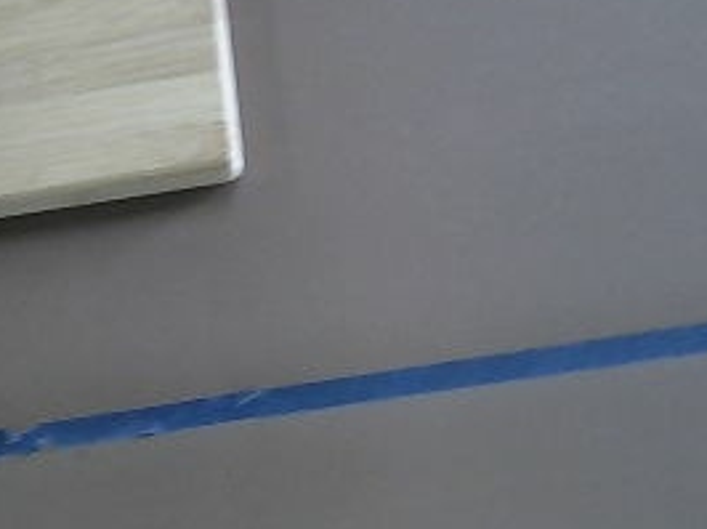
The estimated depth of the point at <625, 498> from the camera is 412 millimetres.
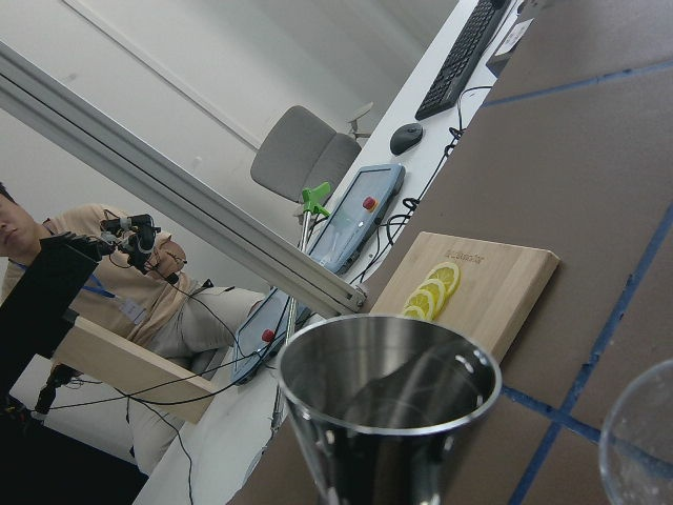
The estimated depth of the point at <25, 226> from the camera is 1502 millimetres.
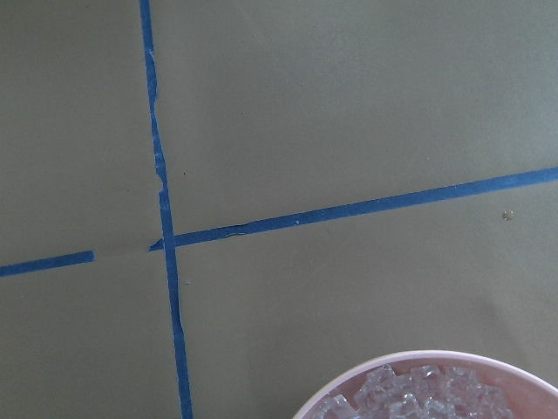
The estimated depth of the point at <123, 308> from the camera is 352 millimetres.
